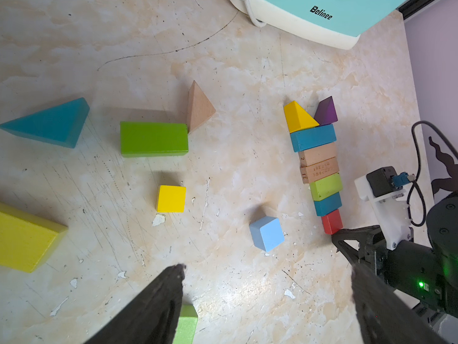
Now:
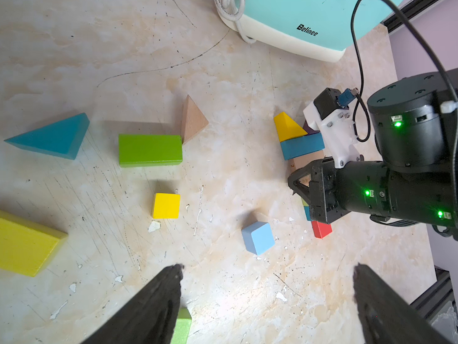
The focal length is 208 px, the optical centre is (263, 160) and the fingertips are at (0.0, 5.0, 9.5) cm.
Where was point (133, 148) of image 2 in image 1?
[136, 137]
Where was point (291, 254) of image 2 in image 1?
[300, 250]
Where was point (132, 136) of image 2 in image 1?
[135, 124]
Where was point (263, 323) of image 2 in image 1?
[271, 320]
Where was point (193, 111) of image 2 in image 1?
[199, 99]
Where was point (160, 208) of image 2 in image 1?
[165, 201]
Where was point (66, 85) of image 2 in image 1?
[64, 68]
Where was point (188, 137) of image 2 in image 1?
[194, 126]
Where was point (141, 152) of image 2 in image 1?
[145, 142]
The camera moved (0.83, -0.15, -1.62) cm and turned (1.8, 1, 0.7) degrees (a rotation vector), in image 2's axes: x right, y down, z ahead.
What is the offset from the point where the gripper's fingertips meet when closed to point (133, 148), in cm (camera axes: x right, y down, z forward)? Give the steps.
Same point in image 1: (136, 137)
Lens distortion: small
Corrected for the turn = (136, 137) rotated by (-1.8, -1, -0.7) degrees = (131, 145)
Shift in y = 145 − 148 = -3 px, too small to triangulate
Depth by eye ≈ 21.2 cm
Right of the camera = (x − centre x) × depth ÷ focal length = (133 − 263) × 21.2 ÷ 208 = -13.2 cm
Down from the camera = (y − centre y) × depth ÷ focal length = (148 − 160) × 21.2 ÷ 208 = -1.2 cm
From the fingertips = (right, down, depth) − fingertips = (-13.2, -1.2, 21.2) − (0.0, 5.0, 9.5) = (-13.2, -6.2, 11.7) cm
Would closing now pinch that exact spot? no
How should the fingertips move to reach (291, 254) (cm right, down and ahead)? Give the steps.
Same point in image 1: (300, 250)
Lens distortion: small
Corrected for the turn = (300, 250) rotated by (-1.8, -1, -0.7) degrees = (298, 257)
Shift in x = 298 − 291 = 7 px, too small to triangulate
Depth by eye ≈ 32.9 cm
Right of the camera ≈ 4.4 cm
Down from the camera ≈ 13.9 cm
From the fingertips = (right, down, depth) − fingertips = (4.4, 13.9, 32.9) − (0.0, 5.0, 9.5) = (4.4, 8.9, 23.4) cm
Would closing now pinch that exact spot? no
